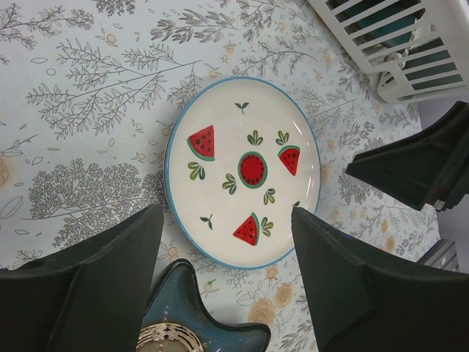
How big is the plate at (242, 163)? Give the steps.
Real span ≈ 20.0 cm
Edge pixels: (242, 78), (242, 268)
Span in the image = 268 − 78 = 190 px
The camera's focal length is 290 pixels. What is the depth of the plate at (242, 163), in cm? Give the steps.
Depth = focal length × real span ÷ span in the image = 290 × 20.0 ÷ 190 = 30.5 cm
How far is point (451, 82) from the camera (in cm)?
39.0
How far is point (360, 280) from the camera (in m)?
0.073
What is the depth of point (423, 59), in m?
0.384
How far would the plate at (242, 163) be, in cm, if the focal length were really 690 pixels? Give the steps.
Depth = focal length × real span ÷ span in the image = 690 × 20.0 ÷ 190 = 72.6 cm
